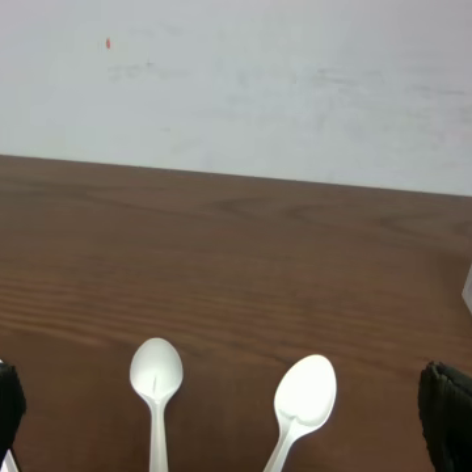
What's the distance from the claw tips to the spoon at 304,400?
Answer:
about 0.206 meters
